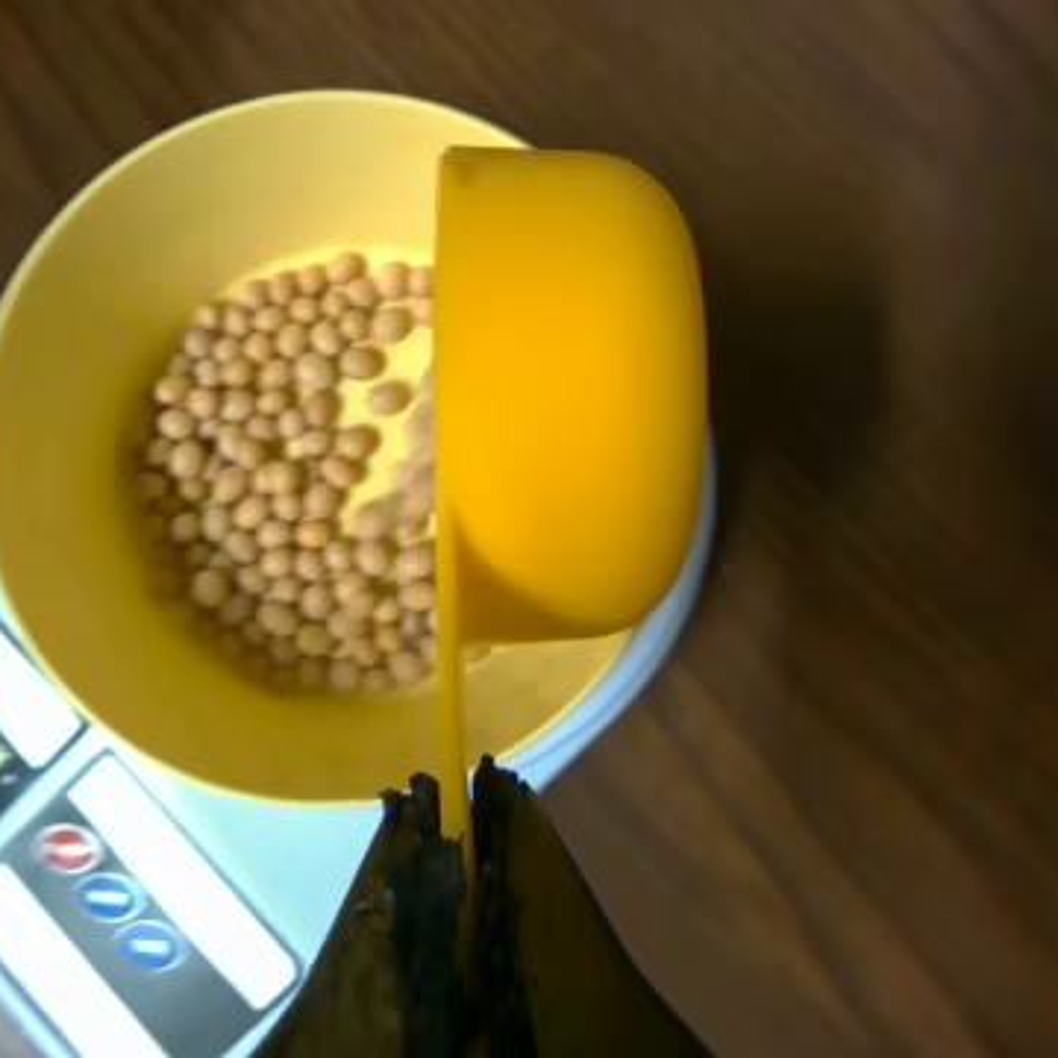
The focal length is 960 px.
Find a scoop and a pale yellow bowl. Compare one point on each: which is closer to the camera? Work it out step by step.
Scoop: pixel (571, 304), depth ≈ 9.8 cm
Pale yellow bowl: pixel (289, 177), depth ≈ 17.4 cm
Depths: 9.8 < 17.4
Closer: scoop
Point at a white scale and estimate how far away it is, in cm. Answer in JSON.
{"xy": [133, 894], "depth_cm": 21.4}
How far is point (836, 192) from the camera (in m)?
0.24
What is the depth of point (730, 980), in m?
0.23
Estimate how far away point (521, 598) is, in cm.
10.0
